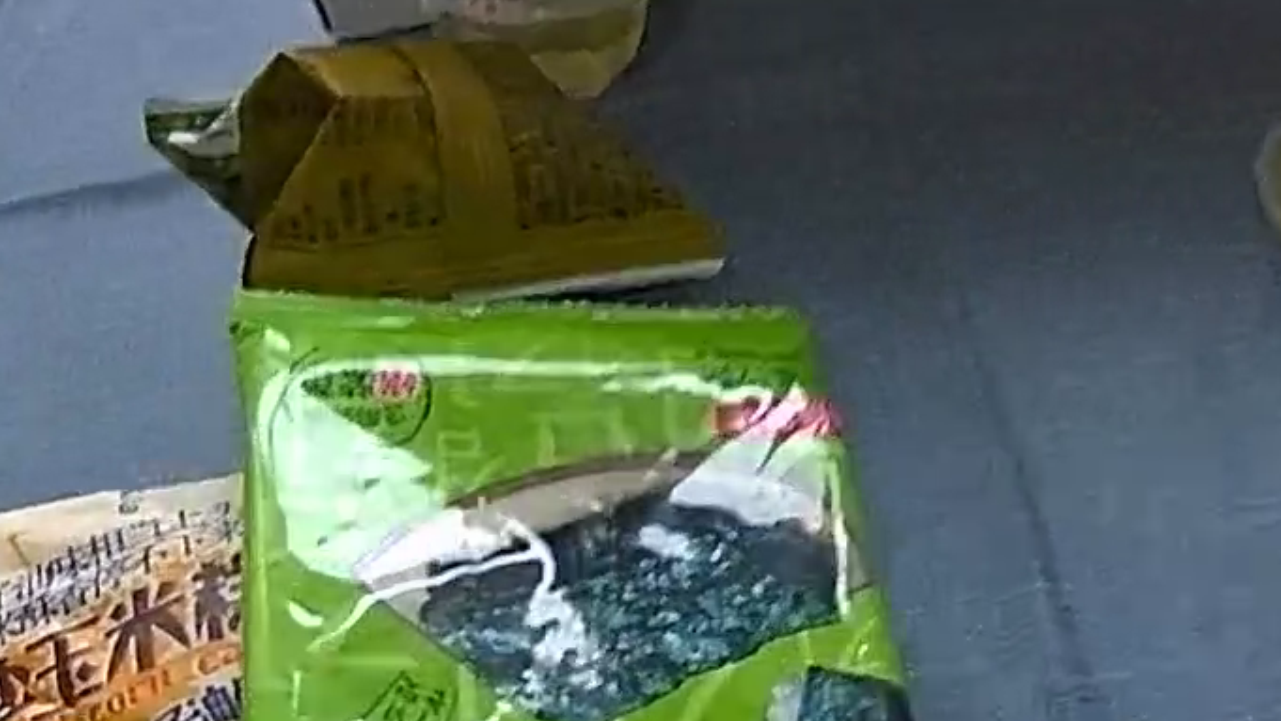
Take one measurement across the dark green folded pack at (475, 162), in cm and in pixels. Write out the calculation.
Actual size ≈ 6.6 cm
Edges: (192, 178), (637, 153)
Size in the image = √((637 - 192)² + (178 - 153)²) = 446 px
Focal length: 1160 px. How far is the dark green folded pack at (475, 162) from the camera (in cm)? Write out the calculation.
Depth = focal length × actual size / size in the image = 1160 × 6.6 / 446 = 17.2 cm
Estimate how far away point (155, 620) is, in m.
0.131
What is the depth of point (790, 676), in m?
0.119
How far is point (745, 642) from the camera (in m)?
0.121
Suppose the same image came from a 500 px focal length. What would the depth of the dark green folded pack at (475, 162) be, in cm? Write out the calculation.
Depth = focal length × actual size / size in the image = 500 × 6.6 / 446 = 7.4 cm
